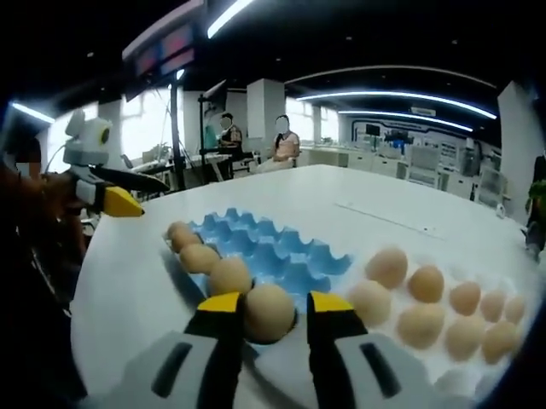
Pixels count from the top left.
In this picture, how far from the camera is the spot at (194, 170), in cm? 196.7 centimeters
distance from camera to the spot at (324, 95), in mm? 4431 millimeters
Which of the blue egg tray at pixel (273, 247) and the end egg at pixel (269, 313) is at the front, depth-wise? the end egg
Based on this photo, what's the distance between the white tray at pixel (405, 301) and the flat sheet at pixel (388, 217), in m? 0.278 meters
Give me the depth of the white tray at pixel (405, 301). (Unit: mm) 111 millimeters
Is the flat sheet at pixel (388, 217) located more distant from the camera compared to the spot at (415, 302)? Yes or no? yes
